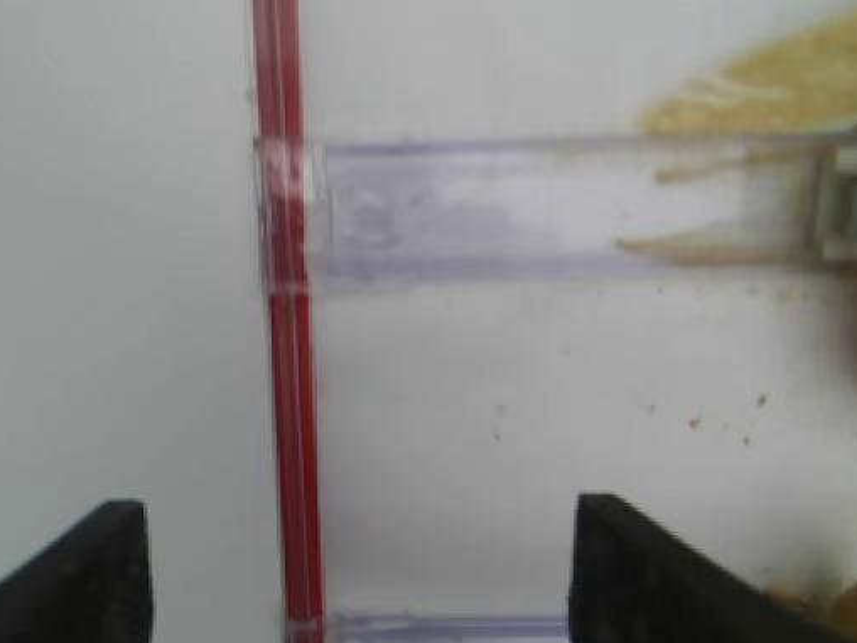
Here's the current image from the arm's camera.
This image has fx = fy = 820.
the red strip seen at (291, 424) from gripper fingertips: 0.106 m
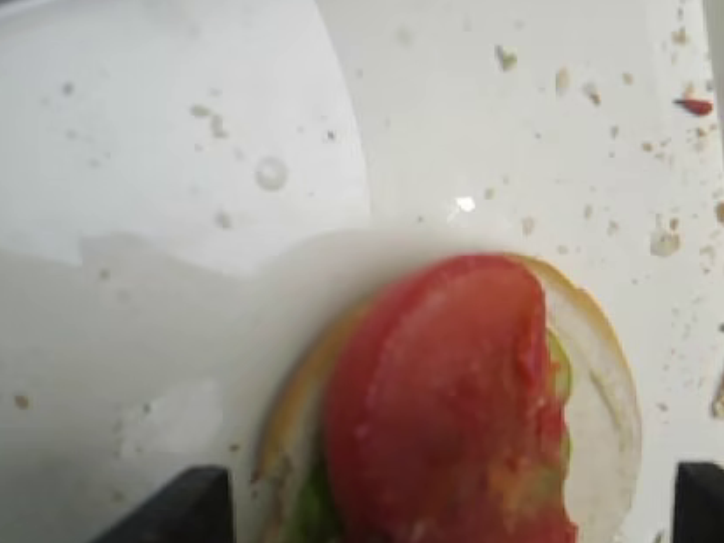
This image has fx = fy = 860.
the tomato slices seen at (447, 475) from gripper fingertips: 0.029 m
